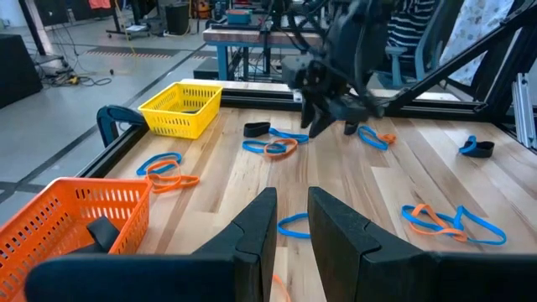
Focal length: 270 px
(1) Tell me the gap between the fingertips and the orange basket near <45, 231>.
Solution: Distance is 309 millimeters.
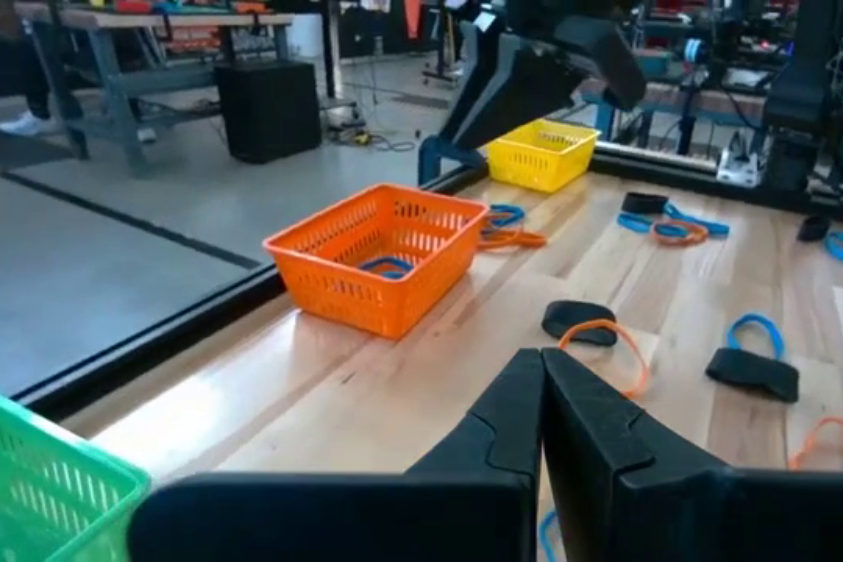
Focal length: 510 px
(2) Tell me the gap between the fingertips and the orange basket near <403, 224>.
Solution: Distance is 374 millimeters.
